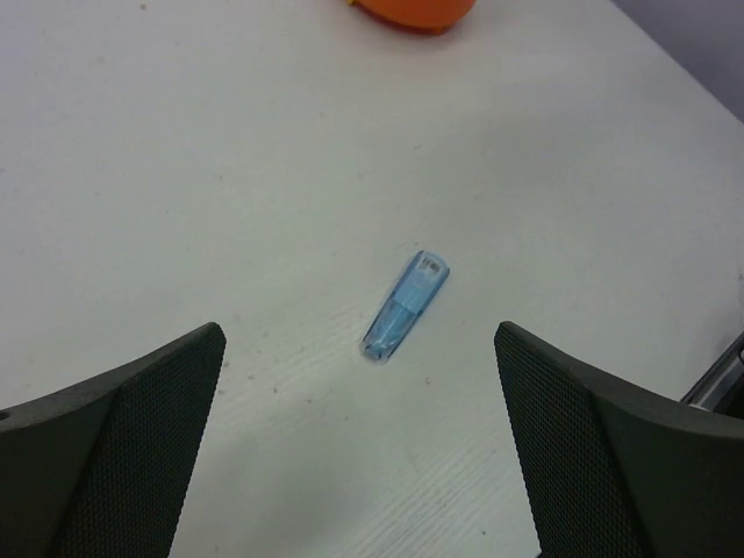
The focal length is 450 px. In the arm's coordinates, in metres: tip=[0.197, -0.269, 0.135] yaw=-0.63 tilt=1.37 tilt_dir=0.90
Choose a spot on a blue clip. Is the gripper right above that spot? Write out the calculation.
Blue clip: at (405, 306)
Where the gripper would land: (313, 435)
Error right in the image ≈ 0.052 m
Error up in the image ≈ 0.080 m
Image right, in the arm's axes = (cos(yaw), sin(yaw)) = (cos(-0.63), sin(-0.63)) = (0.808, -0.589)
Image up, in the arm's axes = (-sin(yaw), cos(yaw)) = (0.589, 0.808)
Move = error right × image right + error up × image up = 0.052 × (0.808, -0.589) + 0.080 × (0.589, 0.808) = (0.089, 0.034) m
New position = tip + move = (0.197, -0.269) + (0.089, 0.034) = (0.286, -0.235) m
Length of the move = √(0.089² + 0.034²) = 0.095 m
Lined up (within 0.02 m)? 0.095 ≥ 0.02, so no
